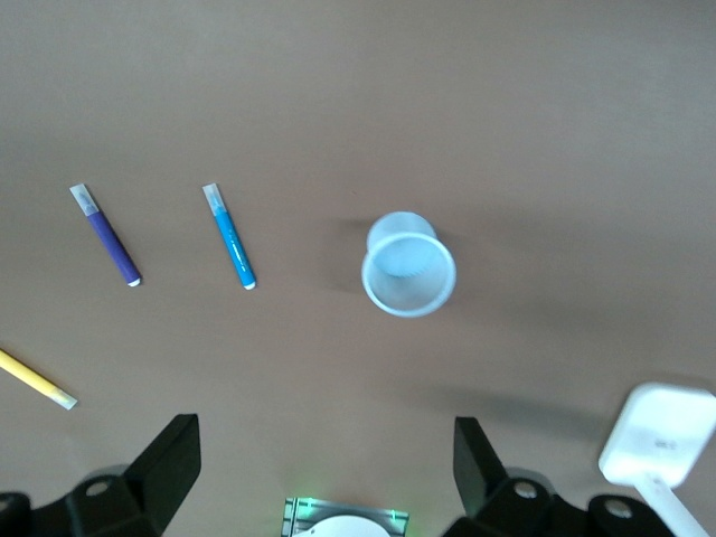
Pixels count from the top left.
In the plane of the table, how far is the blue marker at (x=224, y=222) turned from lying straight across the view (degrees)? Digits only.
72
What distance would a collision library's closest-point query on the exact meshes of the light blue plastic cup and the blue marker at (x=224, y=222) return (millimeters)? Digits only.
140
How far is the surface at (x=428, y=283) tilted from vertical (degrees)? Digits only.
2
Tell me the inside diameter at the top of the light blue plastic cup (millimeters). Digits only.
83
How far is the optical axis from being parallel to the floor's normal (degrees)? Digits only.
21
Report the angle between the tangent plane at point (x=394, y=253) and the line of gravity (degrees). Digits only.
89
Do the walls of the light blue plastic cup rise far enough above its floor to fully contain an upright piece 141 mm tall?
no
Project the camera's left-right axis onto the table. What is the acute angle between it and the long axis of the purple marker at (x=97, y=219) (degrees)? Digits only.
67
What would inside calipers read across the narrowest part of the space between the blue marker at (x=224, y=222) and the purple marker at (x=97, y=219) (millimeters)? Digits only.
120
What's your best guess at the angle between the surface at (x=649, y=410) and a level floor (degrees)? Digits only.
5
